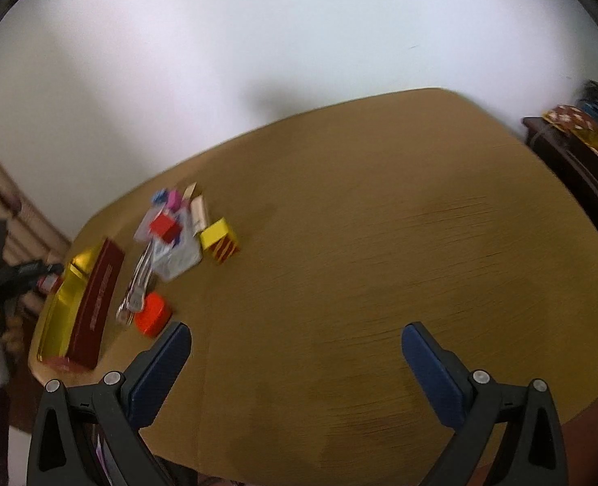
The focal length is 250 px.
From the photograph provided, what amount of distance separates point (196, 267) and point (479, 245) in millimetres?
292

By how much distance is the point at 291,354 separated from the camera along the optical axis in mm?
173

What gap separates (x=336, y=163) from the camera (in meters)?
0.311

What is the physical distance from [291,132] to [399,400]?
1.420ft

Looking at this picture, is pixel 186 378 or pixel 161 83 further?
pixel 161 83

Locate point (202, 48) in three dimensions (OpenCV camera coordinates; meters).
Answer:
(-0.192, -0.391, 0.360)

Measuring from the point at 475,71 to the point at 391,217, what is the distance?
20.10 inches

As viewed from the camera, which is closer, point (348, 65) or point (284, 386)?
point (284, 386)

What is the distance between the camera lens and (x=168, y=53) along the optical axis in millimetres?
354

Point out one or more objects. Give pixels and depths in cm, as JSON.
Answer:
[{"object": "table", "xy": [358, 260], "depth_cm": 20.7}]

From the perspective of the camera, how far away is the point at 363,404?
5.22 inches

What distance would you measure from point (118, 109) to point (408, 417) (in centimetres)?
74.0

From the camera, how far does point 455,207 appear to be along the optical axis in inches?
7.97

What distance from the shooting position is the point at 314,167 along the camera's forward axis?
0.322 metres

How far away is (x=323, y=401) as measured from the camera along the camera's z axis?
142 mm

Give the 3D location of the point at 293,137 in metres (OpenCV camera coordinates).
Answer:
(-0.009, -0.183, 0.408)

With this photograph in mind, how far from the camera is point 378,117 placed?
366 mm

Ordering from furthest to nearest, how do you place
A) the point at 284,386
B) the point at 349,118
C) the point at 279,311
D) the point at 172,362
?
the point at 349,118 > the point at 279,311 > the point at 284,386 > the point at 172,362
